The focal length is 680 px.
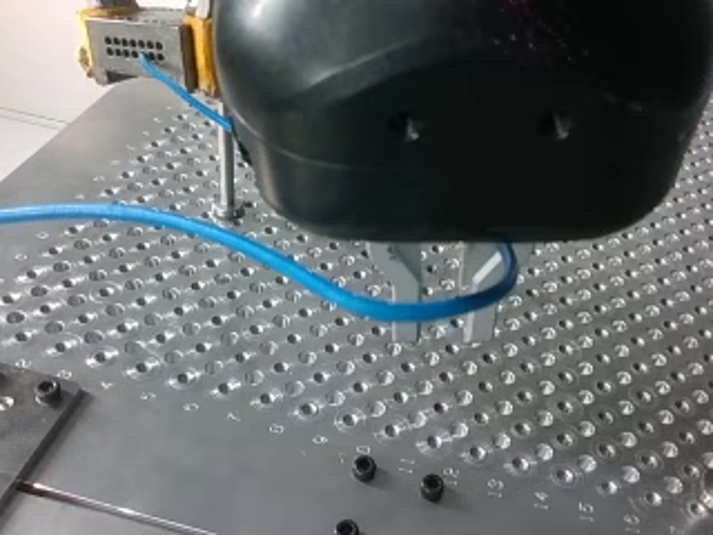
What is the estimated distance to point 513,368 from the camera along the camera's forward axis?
346 millimetres

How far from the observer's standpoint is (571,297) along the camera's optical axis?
0.393 metres

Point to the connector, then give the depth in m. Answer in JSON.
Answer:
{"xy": [141, 43], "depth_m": 0.297}

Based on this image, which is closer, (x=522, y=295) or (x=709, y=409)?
(x=709, y=409)

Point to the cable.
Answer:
(190, 228)

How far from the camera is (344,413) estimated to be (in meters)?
0.315

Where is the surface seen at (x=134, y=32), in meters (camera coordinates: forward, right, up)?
(0.292, -0.092, 0.098)

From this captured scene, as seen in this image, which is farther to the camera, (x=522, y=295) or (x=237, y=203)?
(x=237, y=203)

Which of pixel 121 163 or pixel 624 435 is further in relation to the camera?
pixel 121 163

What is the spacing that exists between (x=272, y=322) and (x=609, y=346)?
7.24 inches

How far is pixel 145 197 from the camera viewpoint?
422mm

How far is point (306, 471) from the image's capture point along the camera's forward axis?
290 millimetres

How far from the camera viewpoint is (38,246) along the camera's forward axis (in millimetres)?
379

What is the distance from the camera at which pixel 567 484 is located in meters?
0.297

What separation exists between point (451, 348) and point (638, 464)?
10.6 centimetres

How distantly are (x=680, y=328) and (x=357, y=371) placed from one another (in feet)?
0.632

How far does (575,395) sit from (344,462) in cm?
12.6

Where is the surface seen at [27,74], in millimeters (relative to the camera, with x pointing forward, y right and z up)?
(1618, -754, 442)

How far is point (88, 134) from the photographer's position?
468 mm
